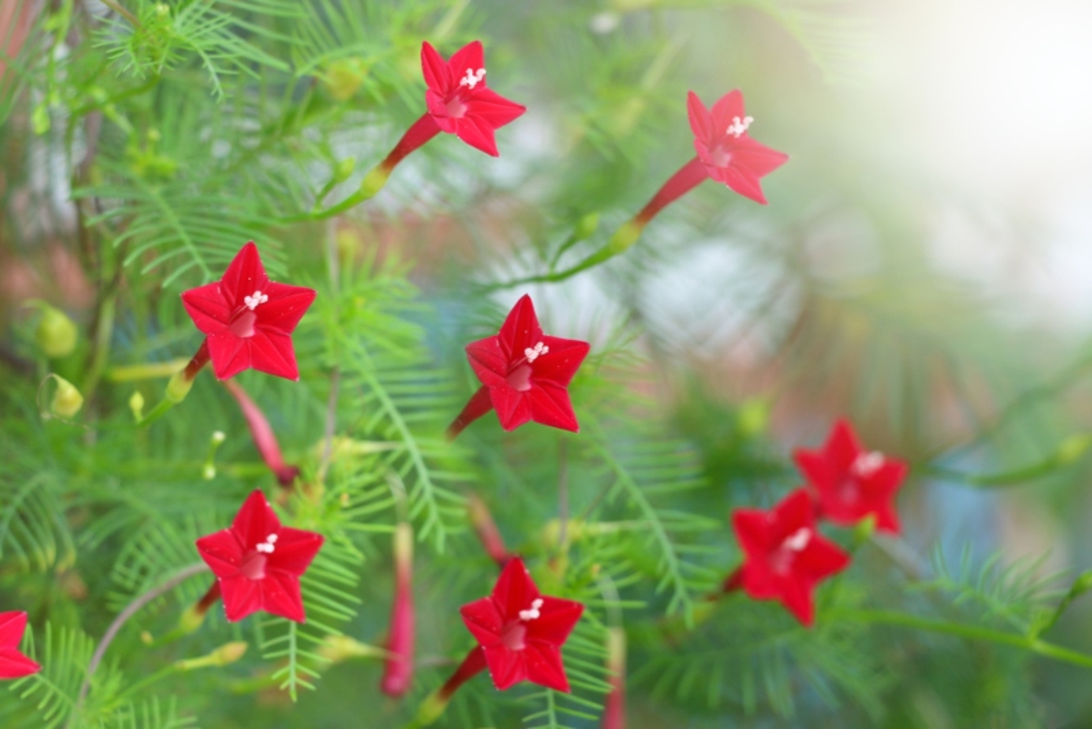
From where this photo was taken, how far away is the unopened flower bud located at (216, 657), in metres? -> 0.229 metres
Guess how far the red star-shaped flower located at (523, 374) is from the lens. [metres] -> 0.211 metres
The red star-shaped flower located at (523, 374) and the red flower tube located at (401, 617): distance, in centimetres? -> 6.4 centimetres
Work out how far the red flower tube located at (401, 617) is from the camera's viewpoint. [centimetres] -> 25.4 centimetres
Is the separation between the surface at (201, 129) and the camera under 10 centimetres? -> no
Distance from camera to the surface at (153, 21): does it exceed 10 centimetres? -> yes
